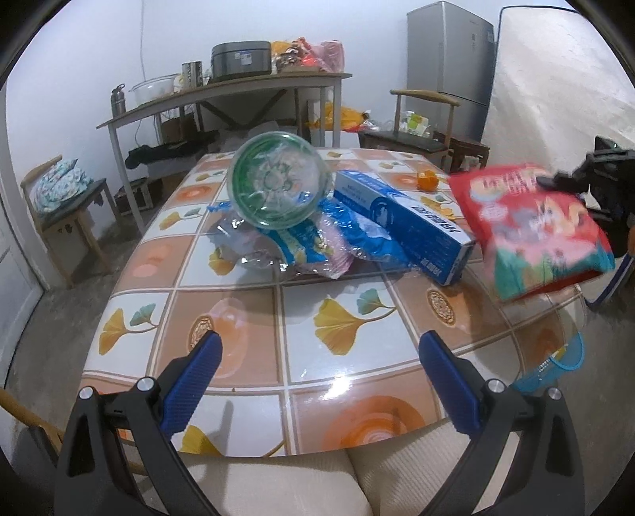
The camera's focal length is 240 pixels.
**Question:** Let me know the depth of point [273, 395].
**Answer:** 14.1 cm

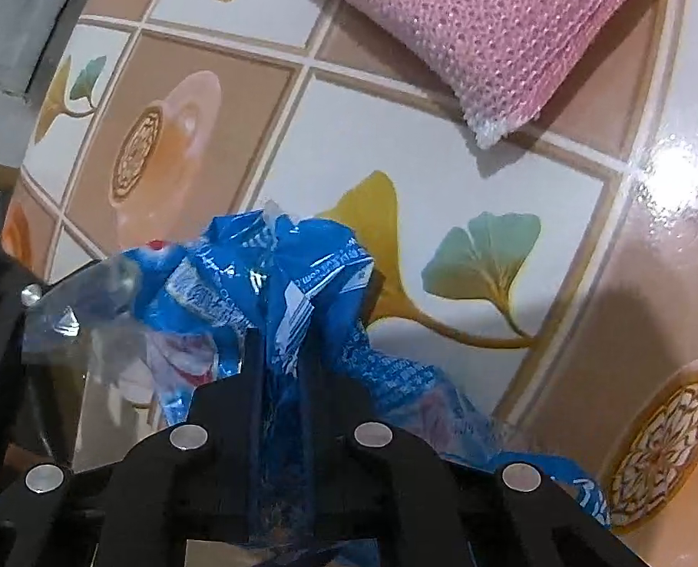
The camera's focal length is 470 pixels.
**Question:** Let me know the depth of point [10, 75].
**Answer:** 119.6 cm

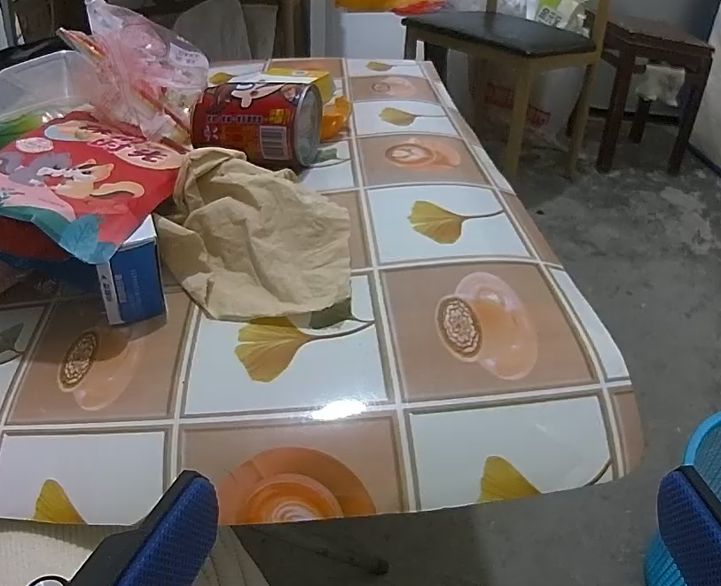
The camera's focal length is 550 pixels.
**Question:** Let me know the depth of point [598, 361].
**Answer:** 25.2 cm

